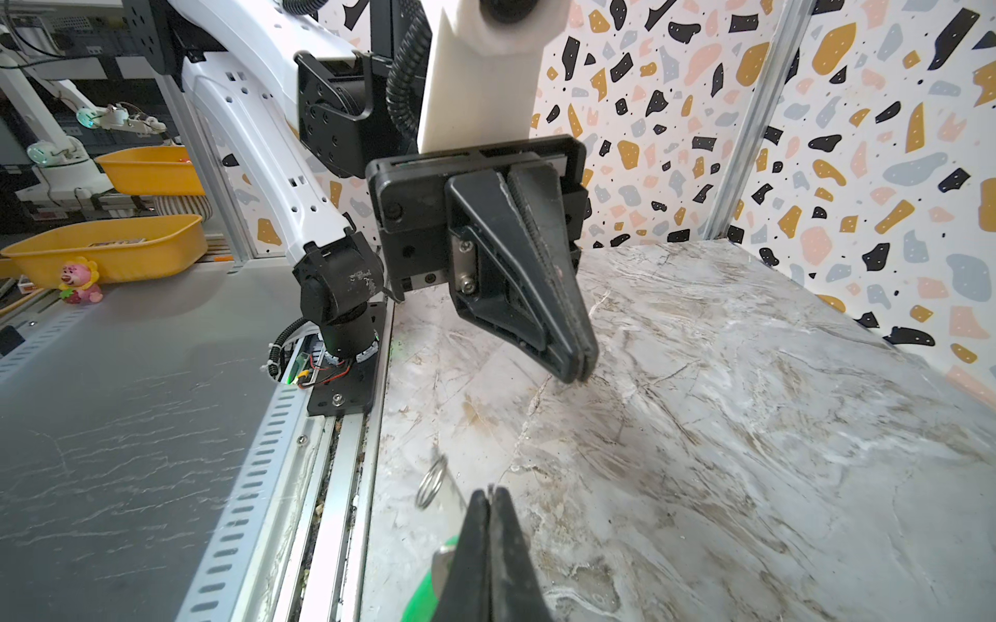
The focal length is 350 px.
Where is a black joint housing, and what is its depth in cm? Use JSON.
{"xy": [345, 280], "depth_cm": 37.4}
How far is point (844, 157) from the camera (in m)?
0.567
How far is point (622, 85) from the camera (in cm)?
64.7
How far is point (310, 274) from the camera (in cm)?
36.1
